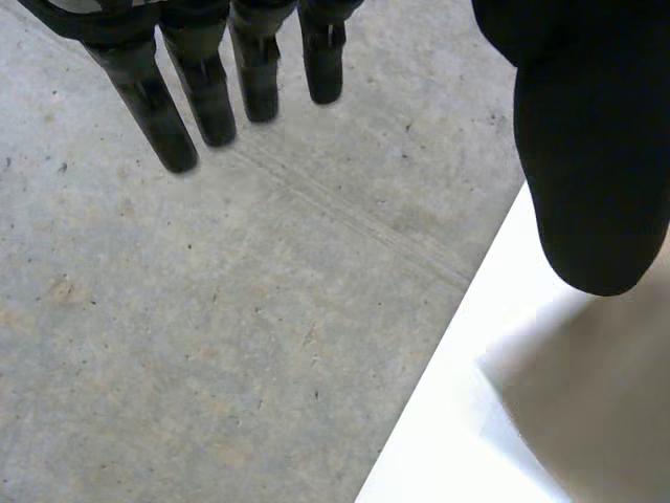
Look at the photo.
Quick one: depth of point x=446, y=244? It's about 52 cm away.
Quick one: depth of point x=208, y=438? It's about 46 cm away.
Quick one: depth of point x=59, y=314? It's about 46 cm away.
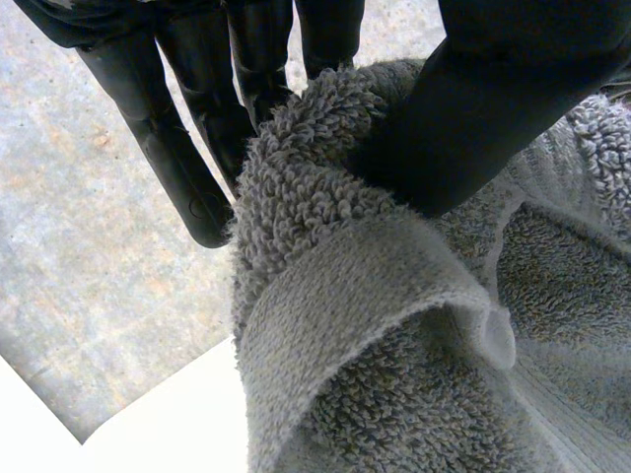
Quick one: depth of point x=29, y=22? It's about 60 cm away.
Quick one: depth of point x=28, y=445? It's about 56 cm away.
Quick one: depth of point x=177, y=240? It's about 69 cm away.
